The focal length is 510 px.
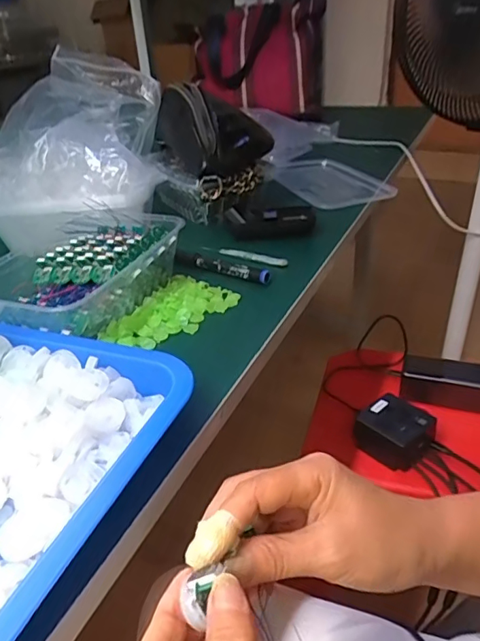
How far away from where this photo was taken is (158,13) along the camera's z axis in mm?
1250

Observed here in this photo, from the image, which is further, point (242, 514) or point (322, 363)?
point (322, 363)

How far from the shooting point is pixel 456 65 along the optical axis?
763 mm

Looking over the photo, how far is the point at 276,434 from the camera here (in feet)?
4.263

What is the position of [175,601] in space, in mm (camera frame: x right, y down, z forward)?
(-31, 133, 243)

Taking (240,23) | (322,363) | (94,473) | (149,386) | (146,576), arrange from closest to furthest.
(94,473) < (149,386) < (146,576) < (240,23) < (322,363)

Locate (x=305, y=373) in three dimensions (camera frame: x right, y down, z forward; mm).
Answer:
(210, 169, 1645)

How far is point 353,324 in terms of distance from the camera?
167.3cm

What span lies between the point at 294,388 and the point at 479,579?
1.123 metres

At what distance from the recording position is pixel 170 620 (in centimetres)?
23.7

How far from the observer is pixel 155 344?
18.01 inches

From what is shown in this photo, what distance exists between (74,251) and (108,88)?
27.1 centimetres

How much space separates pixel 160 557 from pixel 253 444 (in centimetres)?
33.9

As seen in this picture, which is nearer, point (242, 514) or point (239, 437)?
point (242, 514)

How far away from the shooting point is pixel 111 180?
1.939ft

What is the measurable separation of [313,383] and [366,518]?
1383 mm

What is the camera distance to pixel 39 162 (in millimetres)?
593

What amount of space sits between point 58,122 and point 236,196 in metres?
0.226

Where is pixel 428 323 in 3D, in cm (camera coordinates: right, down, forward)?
(74.3, 1.2, 202.4)

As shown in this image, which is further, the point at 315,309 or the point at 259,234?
the point at 315,309

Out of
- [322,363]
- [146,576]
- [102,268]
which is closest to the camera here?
[102,268]

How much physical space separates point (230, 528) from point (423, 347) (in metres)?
1.971

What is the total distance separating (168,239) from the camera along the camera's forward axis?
0.531 meters
